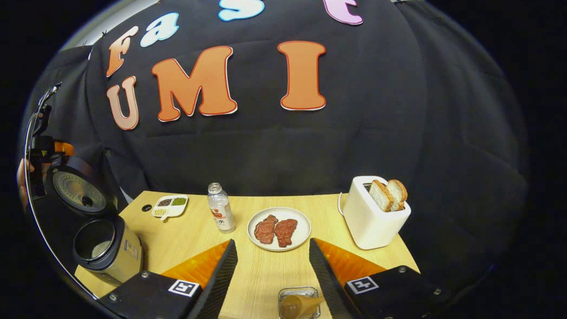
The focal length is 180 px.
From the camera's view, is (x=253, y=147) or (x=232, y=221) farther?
(x=253, y=147)

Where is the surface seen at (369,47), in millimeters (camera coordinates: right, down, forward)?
(343, -487, 468)

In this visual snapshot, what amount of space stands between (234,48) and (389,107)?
0.629 metres

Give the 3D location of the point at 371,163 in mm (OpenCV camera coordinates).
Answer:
(376, 17, 676)

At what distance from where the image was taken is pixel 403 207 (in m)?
0.359

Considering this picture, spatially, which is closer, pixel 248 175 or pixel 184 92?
pixel 184 92

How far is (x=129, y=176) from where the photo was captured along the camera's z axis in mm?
652

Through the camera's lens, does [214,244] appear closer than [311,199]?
Yes

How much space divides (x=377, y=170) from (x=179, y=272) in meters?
0.785

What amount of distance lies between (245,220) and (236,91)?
1.673 ft

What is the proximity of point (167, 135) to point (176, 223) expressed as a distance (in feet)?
1.343

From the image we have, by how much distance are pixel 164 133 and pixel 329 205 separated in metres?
0.755

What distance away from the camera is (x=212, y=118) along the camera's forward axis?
23.21 inches

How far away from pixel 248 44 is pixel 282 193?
692mm

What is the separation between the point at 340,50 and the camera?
482mm

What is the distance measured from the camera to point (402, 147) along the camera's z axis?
2.082 ft

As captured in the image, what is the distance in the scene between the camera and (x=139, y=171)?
662mm

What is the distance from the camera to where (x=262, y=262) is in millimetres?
387

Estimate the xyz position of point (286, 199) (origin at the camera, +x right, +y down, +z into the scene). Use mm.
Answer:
(15, 181, 681)

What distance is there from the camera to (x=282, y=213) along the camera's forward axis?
0.573 m

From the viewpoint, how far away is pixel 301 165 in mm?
682
